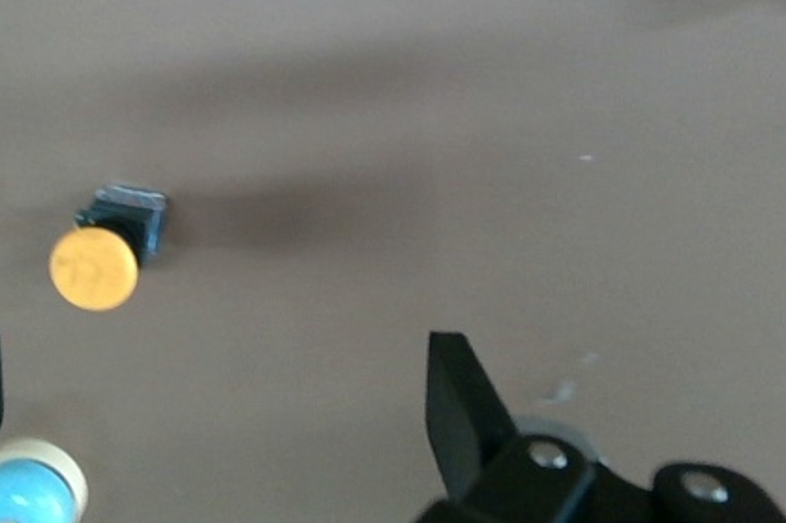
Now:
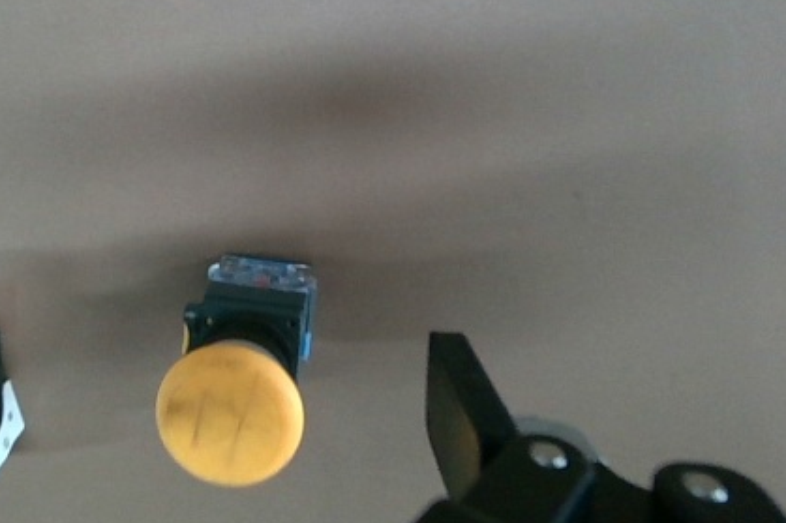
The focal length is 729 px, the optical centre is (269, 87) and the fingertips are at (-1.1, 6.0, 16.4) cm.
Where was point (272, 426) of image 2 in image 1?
[118, 277]
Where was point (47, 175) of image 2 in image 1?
out of view
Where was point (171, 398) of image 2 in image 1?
[59, 256]
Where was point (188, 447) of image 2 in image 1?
[68, 284]
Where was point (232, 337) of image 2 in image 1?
[100, 226]
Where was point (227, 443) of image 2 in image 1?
[91, 284]
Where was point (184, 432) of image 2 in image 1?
[66, 276]
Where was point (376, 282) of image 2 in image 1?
[204, 208]
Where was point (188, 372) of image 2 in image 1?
[71, 242]
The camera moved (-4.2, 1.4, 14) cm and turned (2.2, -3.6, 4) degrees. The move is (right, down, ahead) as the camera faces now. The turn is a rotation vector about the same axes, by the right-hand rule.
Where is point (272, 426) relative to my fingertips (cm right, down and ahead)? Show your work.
Same point in image 1: (118, 277)
Lens distortion: small
Without the rotation = (118, 277) rotated by (-2.2, 3.6, -4) degrees = (178, 314)
Disparity in y = 314 - 426 = -112 px
Pixels from centre = 314 - 87 = 227 px
Depth = (focal length * move down - pixels from centre * move ahead) / disparity = (729 * 1.4 - 227 * 14) / (-112) = (1020.6 - 3178) / (-112) = -2157.4 / (-112) = 19.3 cm
Right of the camera = (x - centre x) * depth / focal length = (272 - 269) * 19.3 / 729 = 0.1 cm
Down from the camera = (y - centre y) * depth / focal length = (426 - 87) * 19.3 / 729 = 9.0 cm
Offset = (right, down, depth) - fingertips = (0.1, 9.0, 19.3) - (-1.1, 6.0, 16.4) = (1.2, 3.0, 2.9) cm
Between the fingers? no
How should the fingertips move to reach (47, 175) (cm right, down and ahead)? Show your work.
Same point in image 1: out of view, so can't triangulate
Depth ~ 26.5 cm
Right of the camera = (x - centre x) * depth / focal length = (47 - 269) * 26.5 / 729 = -8.1 cm
Down from the camera = (y - centre y) * depth / focal length = (175 - 87) * 26.5 / 729 = 3.2 cm
Offset = (right, down, depth) - fingertips = (-8.1, 3.2, 26.5) - (-1.1, 6.0, 16.4) = (-7.0, -2.8, 10.1) cm
Between the fingers? no
